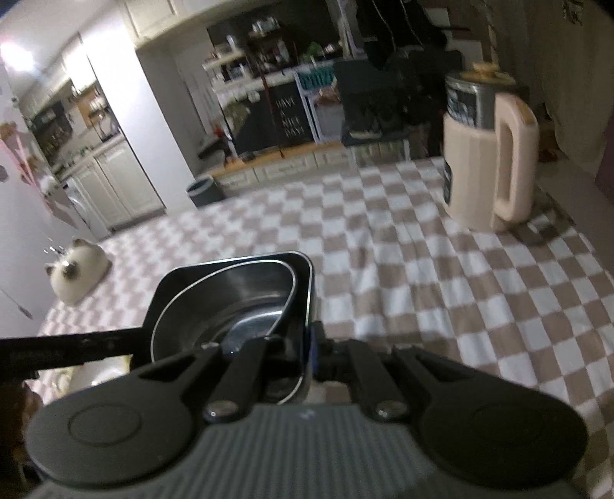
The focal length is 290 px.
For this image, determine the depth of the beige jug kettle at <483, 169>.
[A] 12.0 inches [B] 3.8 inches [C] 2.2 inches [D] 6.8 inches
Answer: [A] 12.0 inches
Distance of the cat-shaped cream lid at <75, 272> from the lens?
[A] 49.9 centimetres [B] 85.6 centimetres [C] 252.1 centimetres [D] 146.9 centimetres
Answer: [A] 49.9 centimetres
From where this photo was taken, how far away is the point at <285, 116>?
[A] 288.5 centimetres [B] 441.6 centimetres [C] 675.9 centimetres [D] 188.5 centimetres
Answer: [D] 188.5 centimetres
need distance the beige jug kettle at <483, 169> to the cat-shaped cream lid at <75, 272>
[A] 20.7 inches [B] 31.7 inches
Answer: [B] 31.7 inches
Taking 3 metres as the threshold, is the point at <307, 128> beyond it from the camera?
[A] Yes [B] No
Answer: [B] No
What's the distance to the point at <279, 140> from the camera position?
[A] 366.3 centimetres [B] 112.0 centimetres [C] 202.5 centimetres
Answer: [C] 202.5 centimetres
